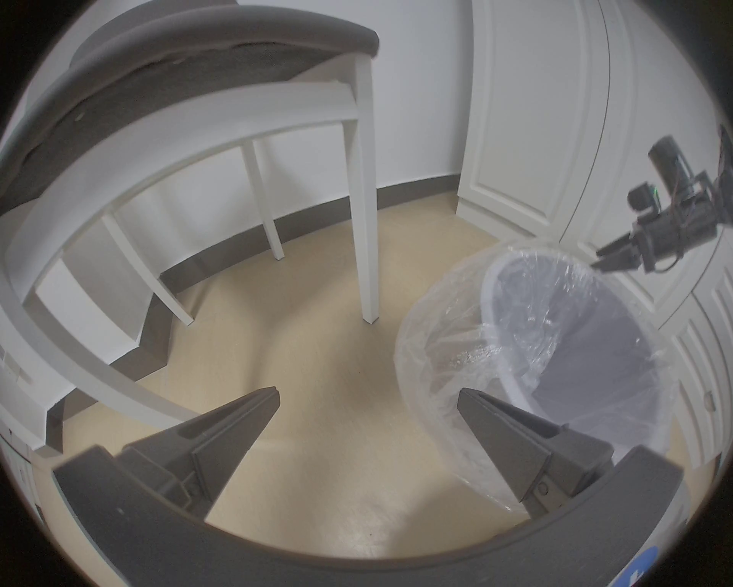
- In three-dimensional space, how far apart are the spot at column 292, row 147 and the spot at column 287, row 323 (centimeters)?
- The distance is about 49.8 cm.
- I need to know which is nearer the camera, the spot at column 218, row 378 or the spot at column 340, row 451.
- Looks like the spot at column 340, row 451.
- Which sits closer to the camera, the spot at column 439, row 245 or the spot at column 287, row 323, in this frame?
- The closer one is the spot at column 287, row 323.
- Depth of the spot at column 345, row 350 from the viewer (centimeters)?
- The spot at column 345, row 350 sits about 37.3 cm away.
- Length of the straight line joining the spot at column 218, row 378 and the spot at column 439, row 245 (centimeters)?
- It's about 68.7 cm.
- What's the distance to the spot at column 318, row 184 from the camera position (centimeters)?
- 59.2 cm from the camera.
